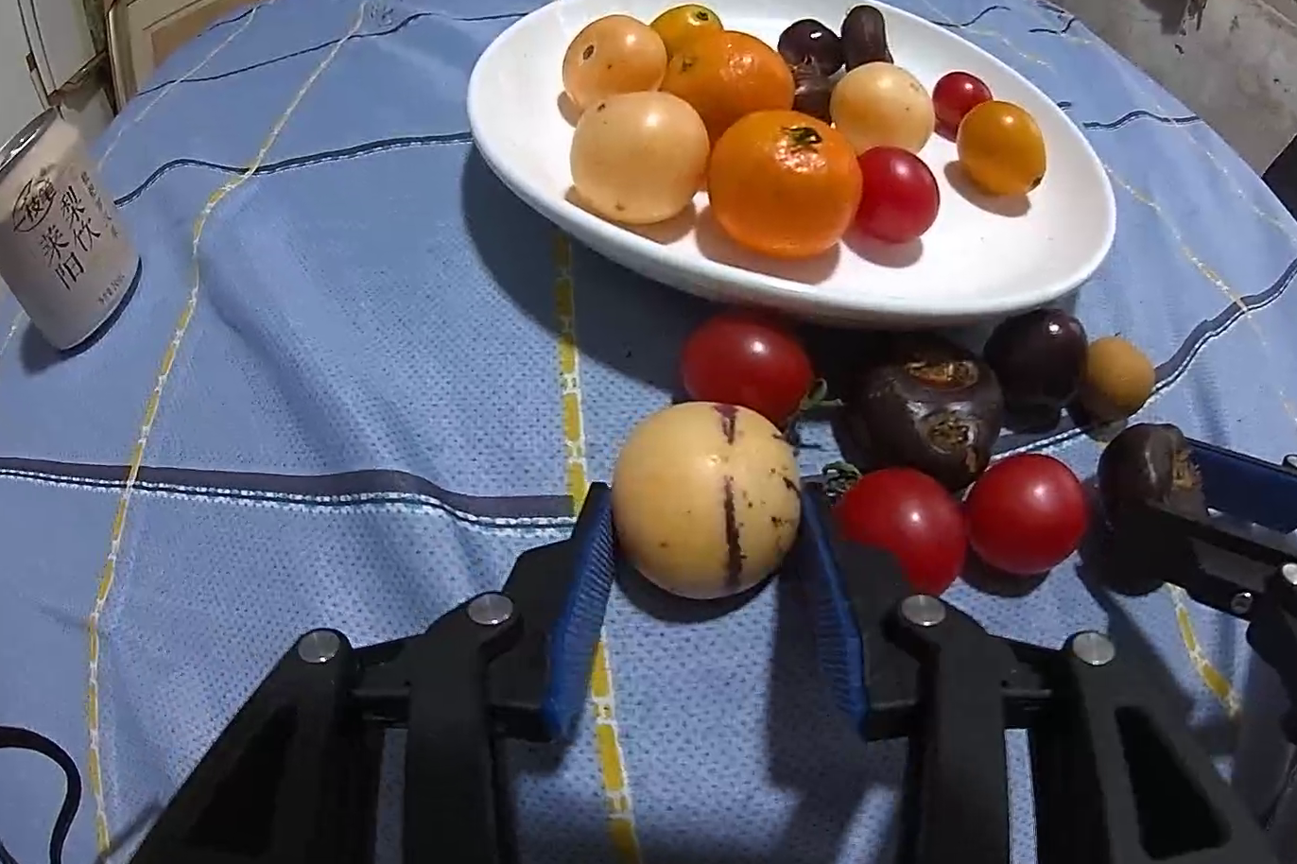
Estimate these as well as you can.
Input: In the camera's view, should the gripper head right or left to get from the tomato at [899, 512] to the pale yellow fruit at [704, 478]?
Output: left
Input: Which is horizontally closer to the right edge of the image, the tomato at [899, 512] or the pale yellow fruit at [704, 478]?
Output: the tomato
